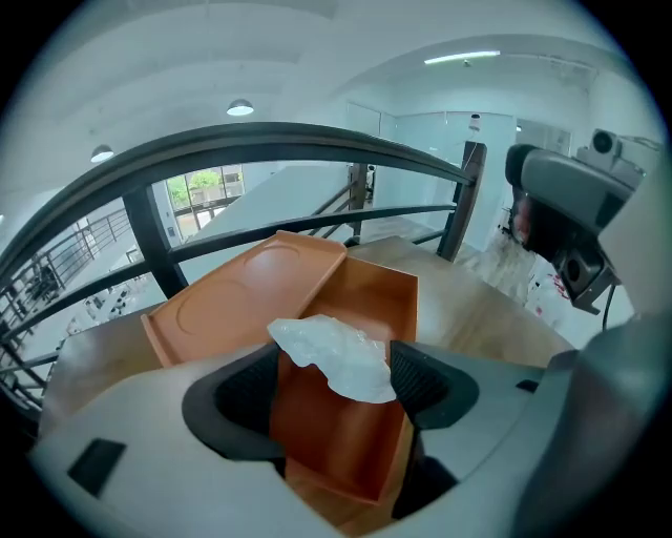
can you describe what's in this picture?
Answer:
a fisheye view of a gripper with dark fingers holding a crumpled white item over an open orange-brown box on a wooden surface, with a dark railing and a bright white indoor space behind.
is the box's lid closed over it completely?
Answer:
no, it's off to the side
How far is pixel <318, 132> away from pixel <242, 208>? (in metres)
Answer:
The distance is about 1.792 metres.
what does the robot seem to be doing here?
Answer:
it seems to be moving a crumpled white piece of material into or out of an orange-brown box.
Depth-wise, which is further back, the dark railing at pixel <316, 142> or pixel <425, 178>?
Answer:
I think pixel <425, 178>.
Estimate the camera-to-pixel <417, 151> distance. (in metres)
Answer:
Estimated at 0.448 metres.
